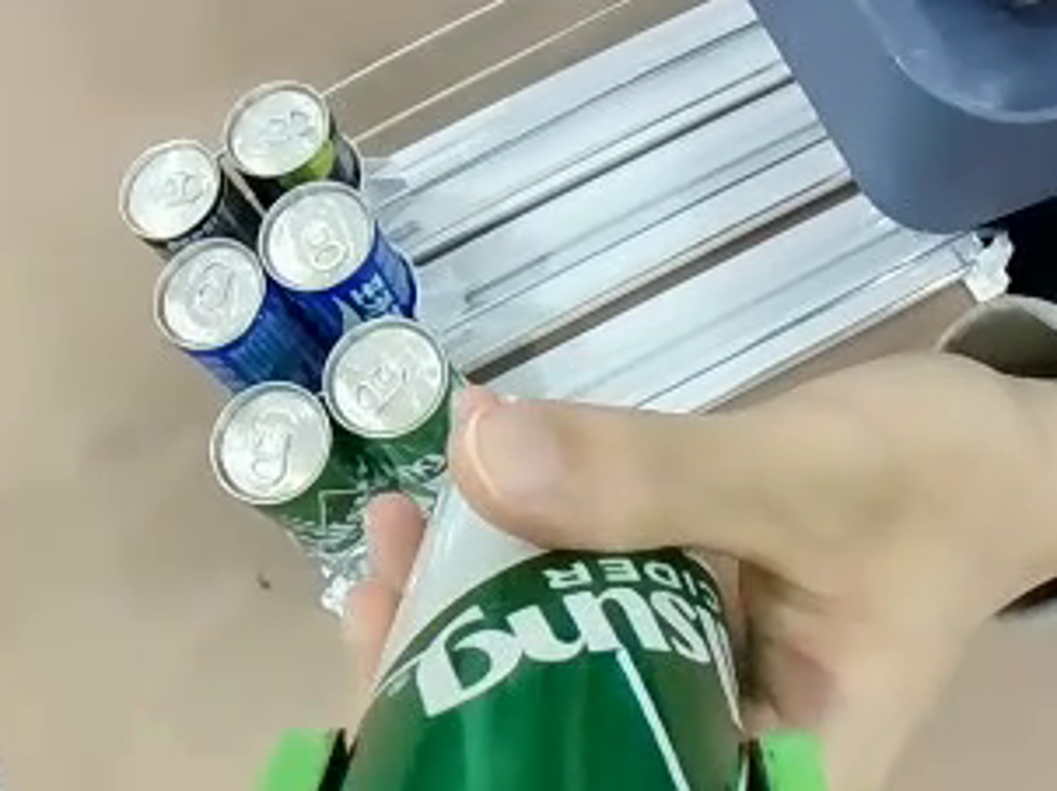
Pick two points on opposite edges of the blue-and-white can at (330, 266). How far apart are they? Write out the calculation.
Physical size ≈ 4.7 cm
Opposite edges: (288, 295), (380, 232)
Size in the image = sqrt((380 - 288)^2 + (295 - 232)^2) = 112 px
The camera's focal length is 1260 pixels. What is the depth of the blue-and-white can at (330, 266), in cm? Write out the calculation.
Depth = focal length * physical size / size in the image = 1260 * 4.7 / 112 = 52.9 cm
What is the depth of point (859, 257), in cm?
63.1
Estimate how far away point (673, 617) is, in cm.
15.3
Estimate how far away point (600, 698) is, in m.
0.124
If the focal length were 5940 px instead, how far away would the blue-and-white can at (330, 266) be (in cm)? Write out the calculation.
Depth = focal length * physical size / size in the image = 5940 * 4.7 / 112 = 249.3 cm
